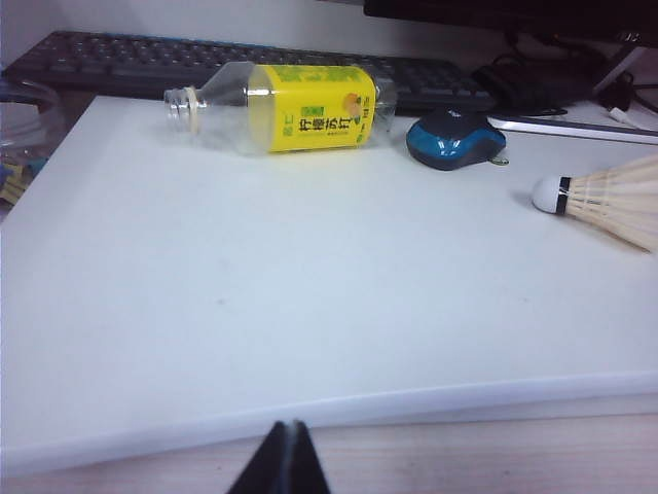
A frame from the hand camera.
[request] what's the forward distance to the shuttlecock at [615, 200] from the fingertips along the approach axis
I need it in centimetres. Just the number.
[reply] 23
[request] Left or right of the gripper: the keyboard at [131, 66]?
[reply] left
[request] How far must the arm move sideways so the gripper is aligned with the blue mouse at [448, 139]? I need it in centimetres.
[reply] right 9
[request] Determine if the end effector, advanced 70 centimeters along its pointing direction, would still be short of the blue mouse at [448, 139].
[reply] nope
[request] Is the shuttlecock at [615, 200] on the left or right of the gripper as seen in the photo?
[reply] right
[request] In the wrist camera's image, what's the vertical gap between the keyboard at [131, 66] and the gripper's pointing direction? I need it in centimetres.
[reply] up 2
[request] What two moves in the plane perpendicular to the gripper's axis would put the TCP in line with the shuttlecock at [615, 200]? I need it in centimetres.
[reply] right 19 and down 5
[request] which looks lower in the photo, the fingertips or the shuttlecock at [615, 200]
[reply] the fingertips
